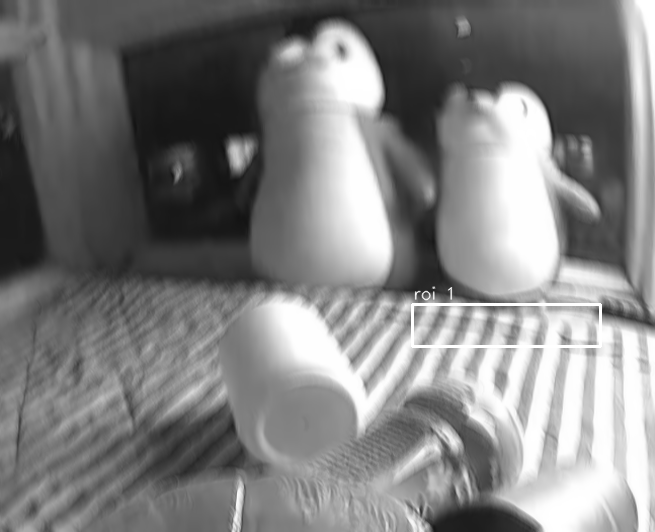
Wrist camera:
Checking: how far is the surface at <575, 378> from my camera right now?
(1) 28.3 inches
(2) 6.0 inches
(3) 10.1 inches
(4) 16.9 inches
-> (4) 16.9 inches
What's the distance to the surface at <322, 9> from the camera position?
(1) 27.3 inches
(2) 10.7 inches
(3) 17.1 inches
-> (1) 27.3 inches
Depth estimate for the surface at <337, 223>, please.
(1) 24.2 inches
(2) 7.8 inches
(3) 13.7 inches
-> (1) 24.2 inches
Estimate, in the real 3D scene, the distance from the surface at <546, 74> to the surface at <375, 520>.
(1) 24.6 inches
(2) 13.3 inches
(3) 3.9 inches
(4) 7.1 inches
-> (1) 24.6 inches
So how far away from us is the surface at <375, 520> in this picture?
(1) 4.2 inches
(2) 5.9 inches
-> (1) 4.2 inches
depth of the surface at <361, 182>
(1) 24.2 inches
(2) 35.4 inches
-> (1) 24.2 inches
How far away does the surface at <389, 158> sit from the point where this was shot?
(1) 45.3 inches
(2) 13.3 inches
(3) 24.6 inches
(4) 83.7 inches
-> (3) 24.6 inches
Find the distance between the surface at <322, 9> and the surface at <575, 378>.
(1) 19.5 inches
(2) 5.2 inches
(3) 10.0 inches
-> (1) 19.5 inches
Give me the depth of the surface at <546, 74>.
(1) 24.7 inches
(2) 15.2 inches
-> (1) 24.7 inches
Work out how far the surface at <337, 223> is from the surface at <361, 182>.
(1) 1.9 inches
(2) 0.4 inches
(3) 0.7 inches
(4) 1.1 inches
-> (1) 1.9 inches
